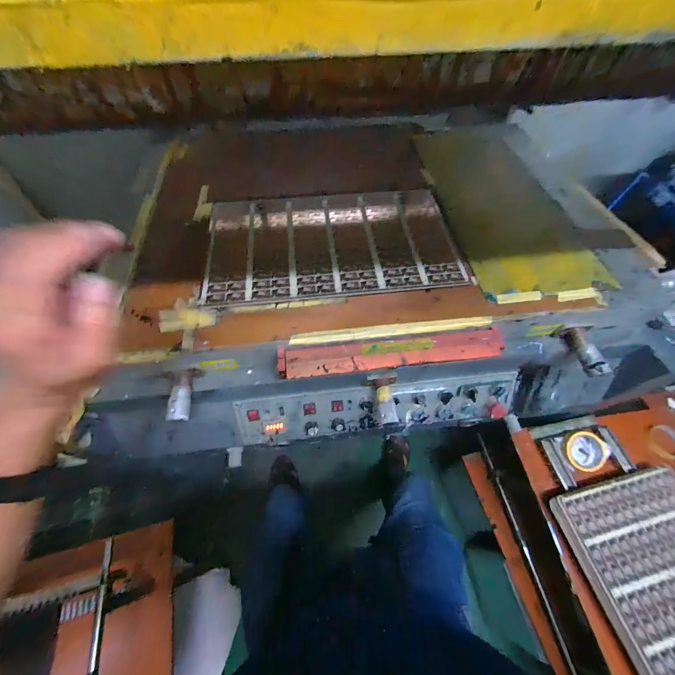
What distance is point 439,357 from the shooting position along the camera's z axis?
0.505 m

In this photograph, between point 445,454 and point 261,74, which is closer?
point 261,74

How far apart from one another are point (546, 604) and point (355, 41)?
3.950ft

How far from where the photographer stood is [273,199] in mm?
708

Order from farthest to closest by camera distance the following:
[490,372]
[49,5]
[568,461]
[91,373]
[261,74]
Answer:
[568,461], [490,372], [91,373], [261,74], [49,5]

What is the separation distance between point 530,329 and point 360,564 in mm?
834

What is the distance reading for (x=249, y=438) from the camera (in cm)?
64.4

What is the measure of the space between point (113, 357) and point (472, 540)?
1.365 m

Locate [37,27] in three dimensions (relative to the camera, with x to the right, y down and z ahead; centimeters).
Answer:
(-11.6, -11.9, 11.3)

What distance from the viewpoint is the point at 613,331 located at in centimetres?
62.2

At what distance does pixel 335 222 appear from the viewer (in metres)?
0.659

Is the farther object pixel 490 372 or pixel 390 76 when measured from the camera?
pixel 490 372

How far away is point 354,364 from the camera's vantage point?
50.1 cm

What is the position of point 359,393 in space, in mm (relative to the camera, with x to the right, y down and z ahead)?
(47, 120, 626)

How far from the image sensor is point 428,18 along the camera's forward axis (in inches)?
4.84

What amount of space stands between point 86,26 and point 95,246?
114 millimetres

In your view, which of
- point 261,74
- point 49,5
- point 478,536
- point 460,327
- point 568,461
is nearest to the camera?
point 49,5

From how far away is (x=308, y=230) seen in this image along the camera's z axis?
64.0 centimetres

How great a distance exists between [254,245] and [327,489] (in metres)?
0.838

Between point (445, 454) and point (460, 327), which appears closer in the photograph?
point (460, 327)

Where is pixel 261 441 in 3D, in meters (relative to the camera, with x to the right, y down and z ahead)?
(-0.169, 0.230, 0.647)

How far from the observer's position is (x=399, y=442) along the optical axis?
4.339 ft

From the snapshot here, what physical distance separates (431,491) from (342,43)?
1.392m
